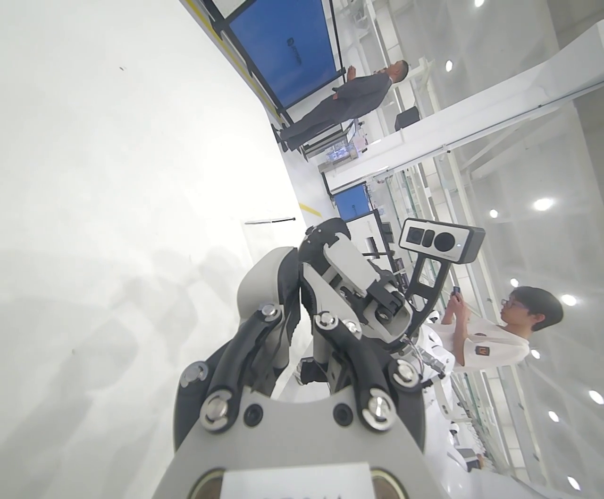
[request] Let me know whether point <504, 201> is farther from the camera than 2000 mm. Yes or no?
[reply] yes
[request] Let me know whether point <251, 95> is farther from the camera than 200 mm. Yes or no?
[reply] yes
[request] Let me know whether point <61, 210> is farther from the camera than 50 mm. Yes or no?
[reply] yes
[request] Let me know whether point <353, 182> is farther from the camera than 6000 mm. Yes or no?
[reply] no
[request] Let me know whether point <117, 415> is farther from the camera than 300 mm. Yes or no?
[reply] no
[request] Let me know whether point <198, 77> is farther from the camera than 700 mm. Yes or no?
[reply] no
